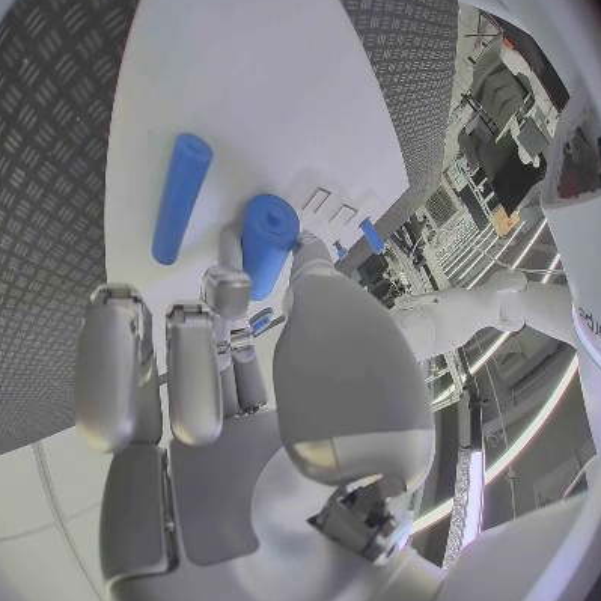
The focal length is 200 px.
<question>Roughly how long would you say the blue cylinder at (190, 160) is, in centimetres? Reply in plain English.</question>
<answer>The longest measurement of the blue cylinder at (190, 160) is around 5.0 centimetres.</answer>
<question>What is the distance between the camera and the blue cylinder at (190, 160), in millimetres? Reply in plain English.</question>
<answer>The depth of the blue cylinder at (190, 160) is 61 millimetres.</answer>
